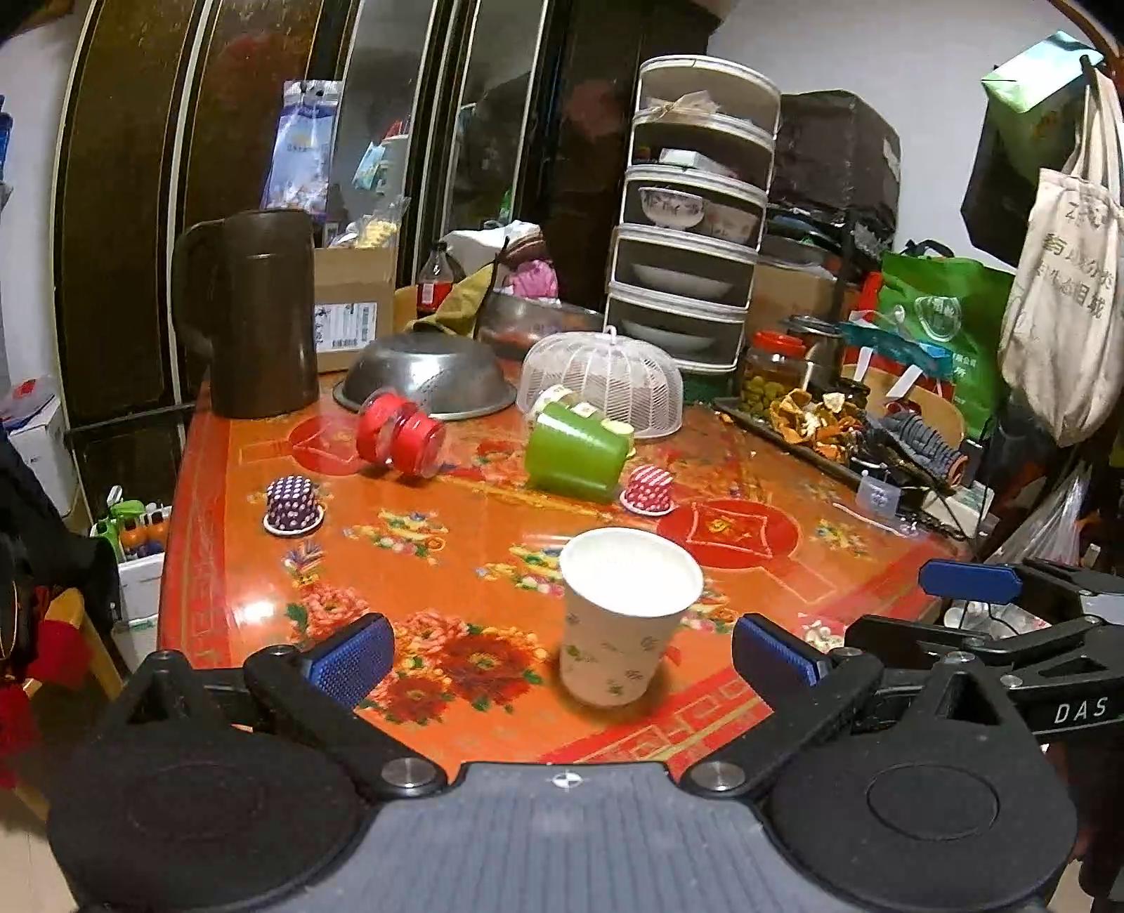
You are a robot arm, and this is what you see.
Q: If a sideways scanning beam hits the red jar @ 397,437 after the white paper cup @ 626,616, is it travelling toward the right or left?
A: Left
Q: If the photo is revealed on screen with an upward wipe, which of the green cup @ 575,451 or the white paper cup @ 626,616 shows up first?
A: The white paper cup
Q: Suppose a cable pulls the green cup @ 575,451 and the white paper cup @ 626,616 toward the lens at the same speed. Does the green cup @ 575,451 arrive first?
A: No
